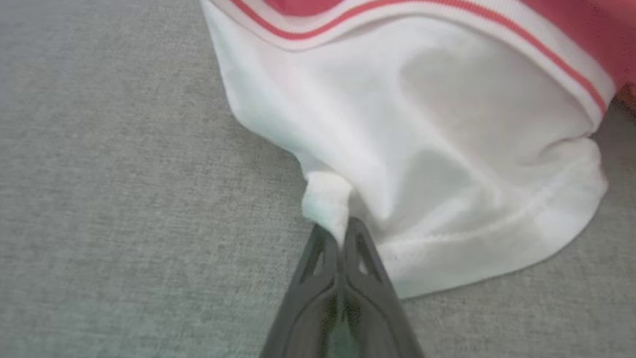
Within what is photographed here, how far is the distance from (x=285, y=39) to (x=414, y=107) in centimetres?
5.5

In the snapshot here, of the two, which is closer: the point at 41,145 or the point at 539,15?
the point at 539,15

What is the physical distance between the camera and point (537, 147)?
4.38 inches

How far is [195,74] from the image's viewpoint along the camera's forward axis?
147 millimetres

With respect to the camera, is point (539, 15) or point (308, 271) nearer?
point (308, 271)

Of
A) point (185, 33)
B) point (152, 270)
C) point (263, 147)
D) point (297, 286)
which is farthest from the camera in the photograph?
point (185, 33)

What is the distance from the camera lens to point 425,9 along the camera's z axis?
0.340 feet

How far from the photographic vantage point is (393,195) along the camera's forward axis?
0.310 feet

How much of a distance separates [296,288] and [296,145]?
0.144 ft

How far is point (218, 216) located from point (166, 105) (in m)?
0.054

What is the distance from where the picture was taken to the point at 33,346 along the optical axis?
0.288ft

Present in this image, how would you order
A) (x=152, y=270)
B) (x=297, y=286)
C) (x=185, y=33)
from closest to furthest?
(x=297, y=286), (x=152, y=270), (x=185, y=33)

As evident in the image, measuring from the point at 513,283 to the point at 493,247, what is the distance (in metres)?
0.013

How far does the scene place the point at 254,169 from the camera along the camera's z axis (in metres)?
0.120

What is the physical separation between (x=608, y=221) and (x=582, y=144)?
0.027 metres

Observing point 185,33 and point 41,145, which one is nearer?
point 41,145

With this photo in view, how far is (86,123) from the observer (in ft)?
0.429

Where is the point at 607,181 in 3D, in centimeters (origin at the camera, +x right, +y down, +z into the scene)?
(10.3, 0.1, 11.8)

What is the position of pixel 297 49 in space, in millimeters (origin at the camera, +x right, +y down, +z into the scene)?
(-7, -43, 122)

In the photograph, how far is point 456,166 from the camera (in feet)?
0.305

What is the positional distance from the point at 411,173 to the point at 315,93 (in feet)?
0.130

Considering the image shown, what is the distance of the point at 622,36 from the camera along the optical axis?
10.4 centimetres

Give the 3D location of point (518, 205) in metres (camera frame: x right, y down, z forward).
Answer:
(0.061, 0.008, 0.104)
